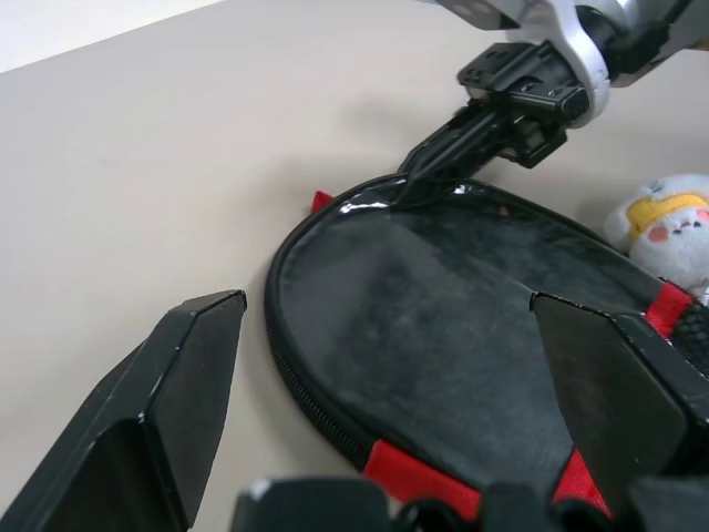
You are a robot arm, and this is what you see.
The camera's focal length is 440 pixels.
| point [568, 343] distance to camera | 8.8 centimetres |
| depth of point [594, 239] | 24.8 centimetres |
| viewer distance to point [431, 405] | 17.6 centimetres |
